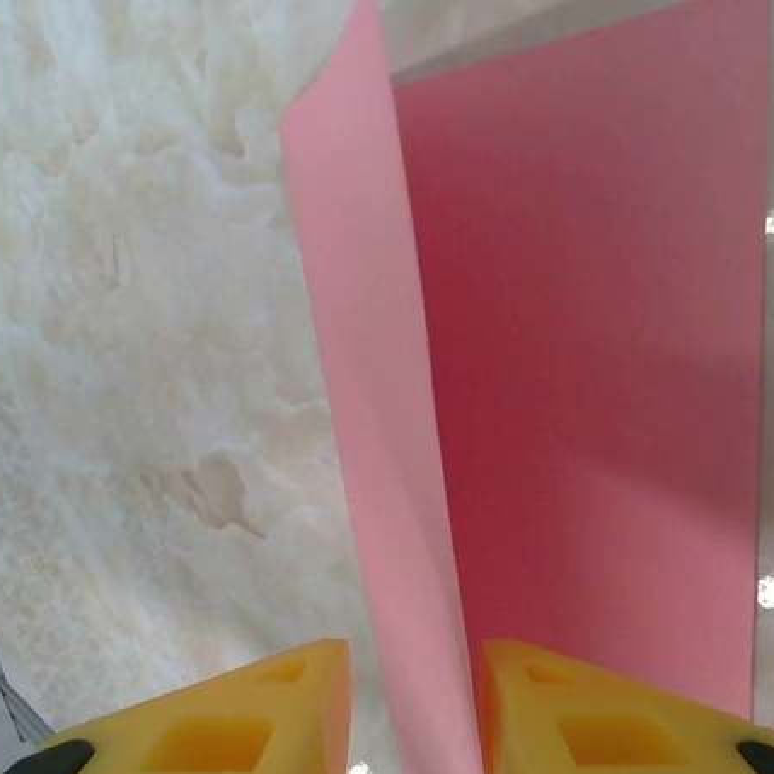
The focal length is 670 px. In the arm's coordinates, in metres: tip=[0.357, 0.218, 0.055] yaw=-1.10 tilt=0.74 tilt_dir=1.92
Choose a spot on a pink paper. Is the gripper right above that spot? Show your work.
Pink paper: pixel (585, 169)
Where the gripper would land: (579, 542)
Error right in the image ~ -0.003 m
Error up in the image ~ 0.064 m
Image right, in the arm's axes = (cos(yaw), sin(yaw)) = (cos(-1.10), sin(-1.10)) = (0.454, -0.891)
Image up, in the arm's axes = (-sin(yaw), cos(yaw)) = (0.891, 0.454)
Move = error right * image right + error up * image up = -0.003 * (0.454, -0.891) + 0.064 * (0.891, 0.454) = (0.056, 0.032) m
New position = tip + move = (0.357, 0.218) + (0.056, 0.032) = (0.413, 0.250) m
Distance to move = sqrt(0.056**2 + 0.032**2) = 0.064 m
Lined up (within 0.02 m)? 0.064 >= 0.02, so no
